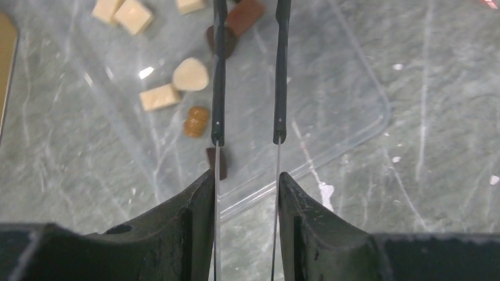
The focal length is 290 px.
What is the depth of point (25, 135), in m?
0.32
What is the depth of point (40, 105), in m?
0.31
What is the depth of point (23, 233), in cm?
3.5
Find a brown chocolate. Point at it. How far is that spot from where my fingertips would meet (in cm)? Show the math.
Where the fingertips would meet: pixel (248, 175), depth ≈ 14.9 cm
Brown chocolate: pixel (247, 11), depth ≈ 26.8 cm
Ahead = object depth − fingertip depth = 26.8 − 14.9 = 11.9 cm
Right of the fingertips ≈ -0.5 cm
Down from the fingertips ≈ -13.7 cm
Straight-line distance = √(ahead² + right² + down²) = √(11.9² + (-0.5)² + (-13.7)²) = 18.2 cm
